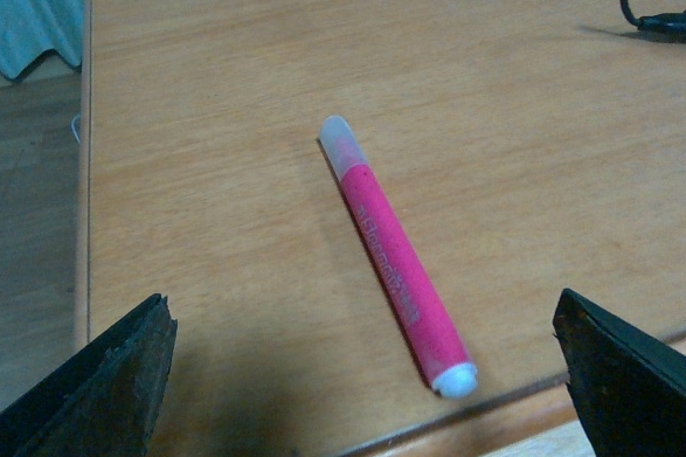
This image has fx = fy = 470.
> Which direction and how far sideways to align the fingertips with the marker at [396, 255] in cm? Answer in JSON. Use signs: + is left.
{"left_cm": -2.1}
